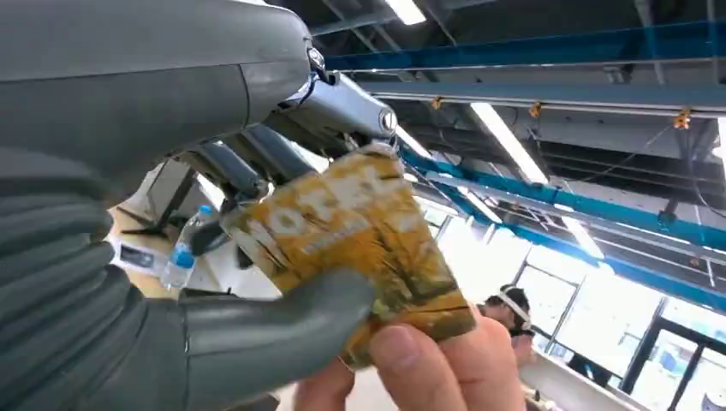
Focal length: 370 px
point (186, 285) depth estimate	105.6 cm
